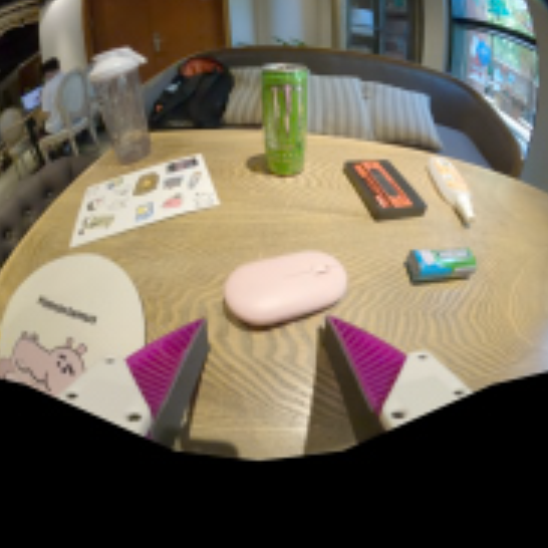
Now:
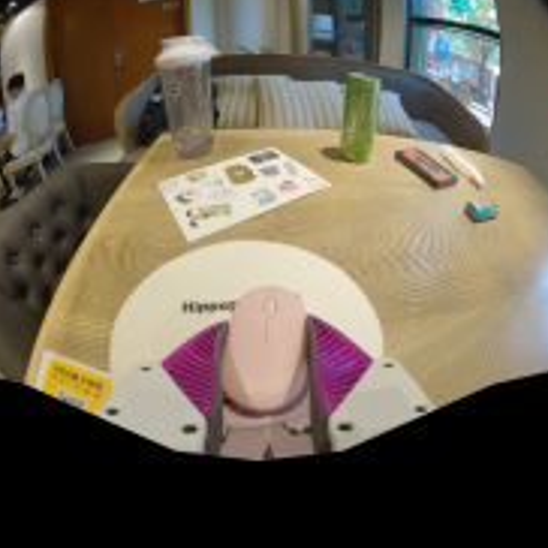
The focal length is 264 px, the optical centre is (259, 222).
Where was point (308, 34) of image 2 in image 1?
[346, 28]
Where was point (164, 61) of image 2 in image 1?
[93, 76]
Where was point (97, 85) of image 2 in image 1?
hidden
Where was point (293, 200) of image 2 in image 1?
[166, 218]
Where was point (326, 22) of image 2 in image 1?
[366, 17]
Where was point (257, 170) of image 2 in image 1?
[163, 180]
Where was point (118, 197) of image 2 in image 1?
[60, 197]
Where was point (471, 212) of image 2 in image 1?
[412, 265]
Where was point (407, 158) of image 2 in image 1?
[356, 172]
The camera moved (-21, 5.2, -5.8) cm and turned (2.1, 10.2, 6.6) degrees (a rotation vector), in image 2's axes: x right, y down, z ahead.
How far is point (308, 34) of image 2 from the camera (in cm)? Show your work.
In image 1: (346, 28)
Lens distortion: too large to triangulate
Depth ≈ 195.5 cm
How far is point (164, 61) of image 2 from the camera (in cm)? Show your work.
In image 1: (93, 76)
Lens distortion: too large to triangulate
Depth ≈ 32.4 cm
